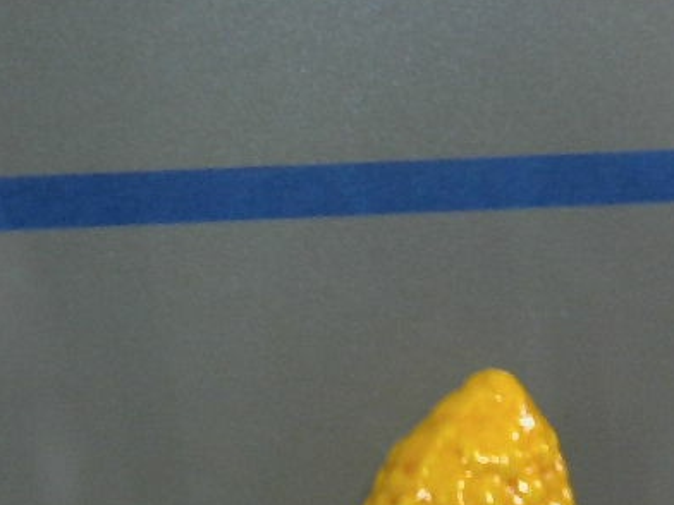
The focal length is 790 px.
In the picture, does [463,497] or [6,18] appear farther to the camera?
[6,18]

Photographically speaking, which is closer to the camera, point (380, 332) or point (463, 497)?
point (463, 497)

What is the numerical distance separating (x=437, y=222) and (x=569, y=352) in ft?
0.120

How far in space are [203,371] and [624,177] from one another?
0.089 meters

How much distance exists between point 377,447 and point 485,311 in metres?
0.034

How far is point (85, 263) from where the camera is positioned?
0.152 m

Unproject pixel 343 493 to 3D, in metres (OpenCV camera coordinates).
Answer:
(0.001, 0.047, 0.154)

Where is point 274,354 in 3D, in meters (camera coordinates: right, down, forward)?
(-0.012, 0.020, 0.153)

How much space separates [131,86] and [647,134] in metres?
0.099

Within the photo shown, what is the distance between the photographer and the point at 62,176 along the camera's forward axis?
151 mm

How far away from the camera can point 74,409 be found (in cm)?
15.2

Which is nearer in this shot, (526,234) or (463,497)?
(463,497)

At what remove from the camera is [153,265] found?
152 mm

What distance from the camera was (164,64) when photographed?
0.151 meters

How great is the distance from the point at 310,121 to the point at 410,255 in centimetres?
3.2

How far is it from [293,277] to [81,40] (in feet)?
0.196

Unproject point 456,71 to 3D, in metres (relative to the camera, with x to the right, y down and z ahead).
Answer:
(0.023, -0.034, 0.152)

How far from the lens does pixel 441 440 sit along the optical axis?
0.131 m

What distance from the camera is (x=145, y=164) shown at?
0.151 meters

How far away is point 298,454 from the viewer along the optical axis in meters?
0.154

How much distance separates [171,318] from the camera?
0.152m
